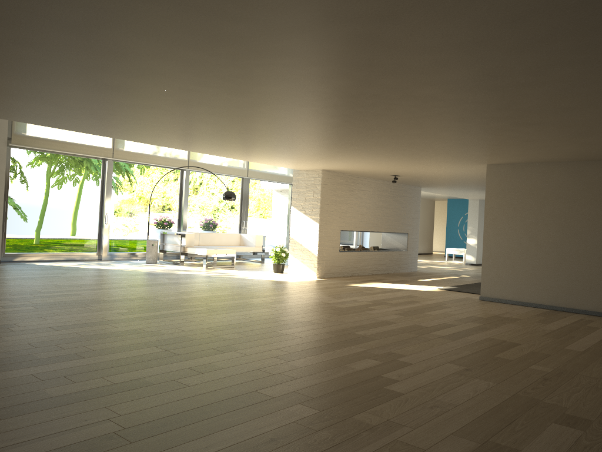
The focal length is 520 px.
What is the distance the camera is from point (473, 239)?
15.4 m

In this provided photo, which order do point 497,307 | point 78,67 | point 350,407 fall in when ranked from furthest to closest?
point 497,307, point 78,67, point 350,407

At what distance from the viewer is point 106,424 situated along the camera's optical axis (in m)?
2.37

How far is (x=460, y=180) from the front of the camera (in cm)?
1001

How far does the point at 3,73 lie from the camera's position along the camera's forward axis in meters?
3.87

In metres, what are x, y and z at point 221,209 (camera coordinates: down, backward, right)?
(-0.25, -12.90, -1.97)

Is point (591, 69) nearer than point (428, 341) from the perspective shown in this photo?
Yes

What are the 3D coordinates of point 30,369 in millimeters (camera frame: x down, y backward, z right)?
(902, -3125, -1619)

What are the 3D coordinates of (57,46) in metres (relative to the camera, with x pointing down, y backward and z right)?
(-1.05, -3.17, -1.48)

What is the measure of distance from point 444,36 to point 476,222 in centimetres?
1346

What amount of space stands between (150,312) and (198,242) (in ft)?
20.9

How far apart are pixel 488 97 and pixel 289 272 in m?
6.40

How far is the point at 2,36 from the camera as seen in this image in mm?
3023

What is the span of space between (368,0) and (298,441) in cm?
196

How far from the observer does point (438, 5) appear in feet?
7.58

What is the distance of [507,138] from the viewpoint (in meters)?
5.38

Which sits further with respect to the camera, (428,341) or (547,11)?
(428,341)

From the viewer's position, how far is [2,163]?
9060 millimetres

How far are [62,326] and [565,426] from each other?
3733 millimetres

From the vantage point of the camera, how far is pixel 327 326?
492 centimetres

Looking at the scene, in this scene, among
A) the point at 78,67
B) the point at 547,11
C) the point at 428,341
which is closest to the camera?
the point at 547,11

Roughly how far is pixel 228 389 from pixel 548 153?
197 inches

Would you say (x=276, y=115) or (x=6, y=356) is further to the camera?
(x=276, y=115)
